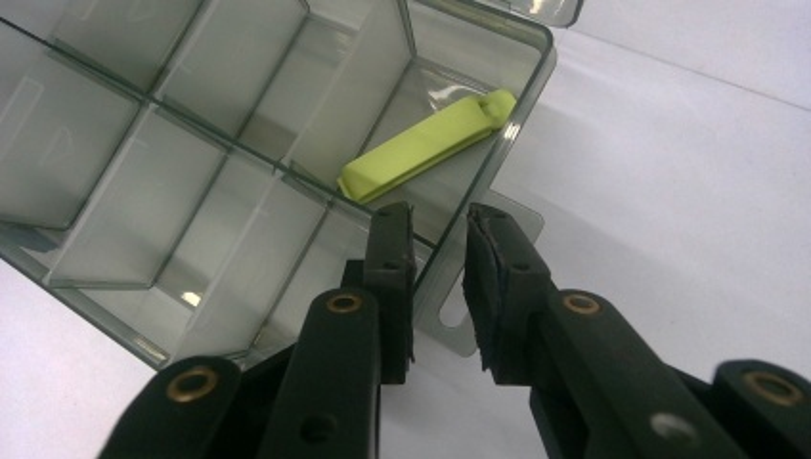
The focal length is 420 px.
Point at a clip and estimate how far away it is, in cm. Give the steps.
Location: (427, 146)
Edges: (417, 125), (439, 164)
Size in the image = √((439 − 417)² + (164 − 125)²) = 45 px
Physical size ≈ 1.5 cm
Distance from the camera = focal length × physical size ÷ size in the image = 420 × 1.5 ÷ 45 = 14.0 cm
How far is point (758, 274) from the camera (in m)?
0.127
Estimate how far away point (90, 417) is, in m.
0.157
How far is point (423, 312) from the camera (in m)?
0.093
